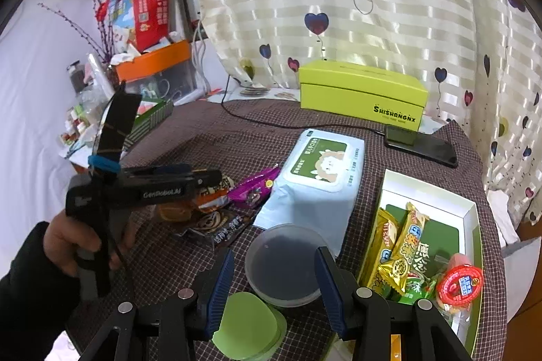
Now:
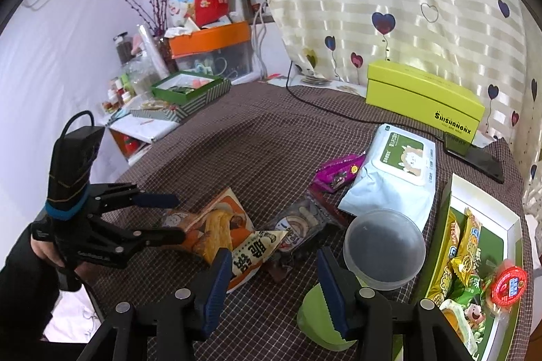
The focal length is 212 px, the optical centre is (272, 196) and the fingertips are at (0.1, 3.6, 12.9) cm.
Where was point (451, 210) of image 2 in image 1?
[387, 208]
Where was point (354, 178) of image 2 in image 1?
[270, 193]
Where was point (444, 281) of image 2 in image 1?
[375, 289]
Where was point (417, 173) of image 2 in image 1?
[332, 179]
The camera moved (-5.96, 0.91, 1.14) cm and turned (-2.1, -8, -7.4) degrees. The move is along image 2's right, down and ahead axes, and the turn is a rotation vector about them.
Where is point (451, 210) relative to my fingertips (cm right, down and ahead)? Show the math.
Same point in image 1: (387, 208)
Lens distortion: too large to triangulate
Depth by eye ≈ 20.5 cm
Right of the camera ≈ 23.7 cm
Down from the camera ≈ 1.7 cm
Offset = (right, down, depth) − fingertips = (23.7, 1.7, 20.5) − (0.1, 3.6, 12.9) = (23.6, -1.9, 7.6) cm
Between the fingers? no
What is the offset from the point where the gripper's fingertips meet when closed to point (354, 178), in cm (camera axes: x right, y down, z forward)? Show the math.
Same point in image 1: (270, 193)
Lens distortion: too large to triangulate
Depth by eye ≈ 22.8 cm
Right of the camera ≈ 9.3 cm
Down from the camera ≈ -2.1 cm
Offset = (right, down, depth) − fingertips = (9.3, -2.1, 22.8) − (0.1, 3.6, 12.9) = (9.2, -5.7, 9.9) cm
Between the fingers? no
